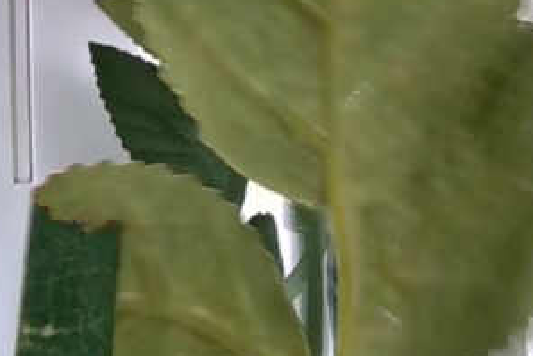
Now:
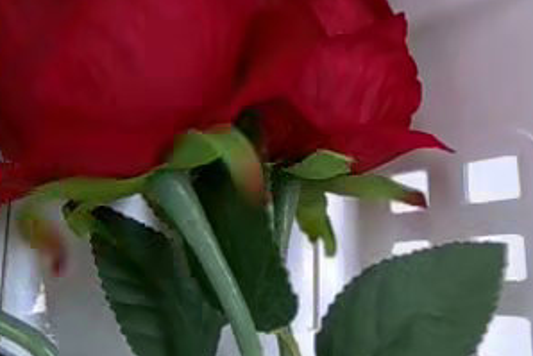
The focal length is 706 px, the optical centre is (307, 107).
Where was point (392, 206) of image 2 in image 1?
hidden
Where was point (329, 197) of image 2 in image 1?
hidden
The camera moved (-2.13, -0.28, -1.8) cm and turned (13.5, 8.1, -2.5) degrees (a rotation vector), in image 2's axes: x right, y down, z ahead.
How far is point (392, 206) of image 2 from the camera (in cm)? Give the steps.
Same point in image 1: hidden, so can't triangulate
Estimated depth ≈ 25.8 cm
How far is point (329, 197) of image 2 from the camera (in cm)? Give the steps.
Same point in image 1: hidden, so can't triangulate
Estimated depth ≈ 26.4 cm
